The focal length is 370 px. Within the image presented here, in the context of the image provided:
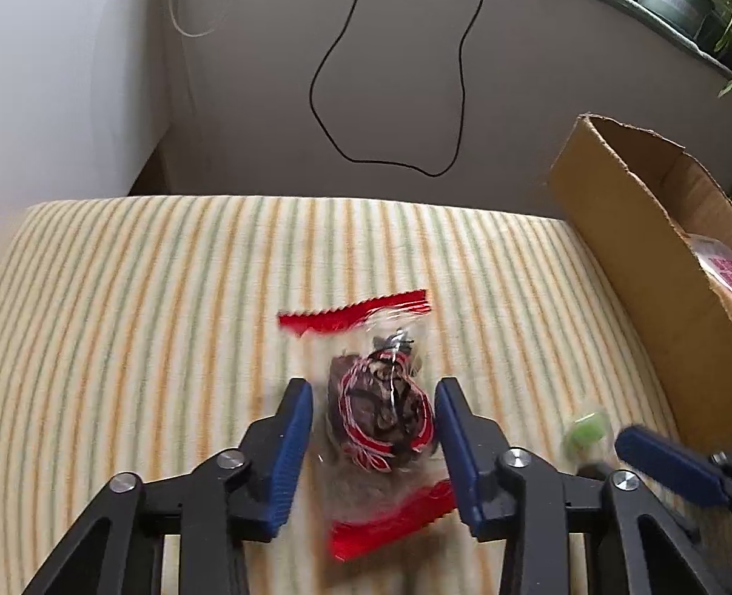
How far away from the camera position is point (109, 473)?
9.8 centimetres

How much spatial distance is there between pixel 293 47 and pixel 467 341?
397 mm

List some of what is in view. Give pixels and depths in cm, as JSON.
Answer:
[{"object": "red-edged snack packet", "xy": [381, 411], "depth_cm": 10.6}]

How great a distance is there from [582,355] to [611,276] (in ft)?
0.222

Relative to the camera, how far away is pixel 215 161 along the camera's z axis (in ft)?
1.603

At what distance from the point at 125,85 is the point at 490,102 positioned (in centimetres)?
45.9

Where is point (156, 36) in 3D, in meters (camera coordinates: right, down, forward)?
(-0.252, -0.309, 0.310)

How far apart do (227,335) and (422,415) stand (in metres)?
0.080

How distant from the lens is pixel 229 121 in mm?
436

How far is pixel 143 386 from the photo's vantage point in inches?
4.72

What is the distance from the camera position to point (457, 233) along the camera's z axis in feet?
0.628

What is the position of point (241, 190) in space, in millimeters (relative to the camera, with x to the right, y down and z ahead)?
(-191, -162, 530)

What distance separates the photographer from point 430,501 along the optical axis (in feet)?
0.336

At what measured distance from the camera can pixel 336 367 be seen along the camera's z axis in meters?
0.115

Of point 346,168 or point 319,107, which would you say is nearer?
point 319,107

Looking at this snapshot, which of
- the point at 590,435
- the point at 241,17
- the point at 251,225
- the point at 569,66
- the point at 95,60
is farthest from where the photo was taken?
the point at 569,66

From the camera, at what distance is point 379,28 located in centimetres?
35.1
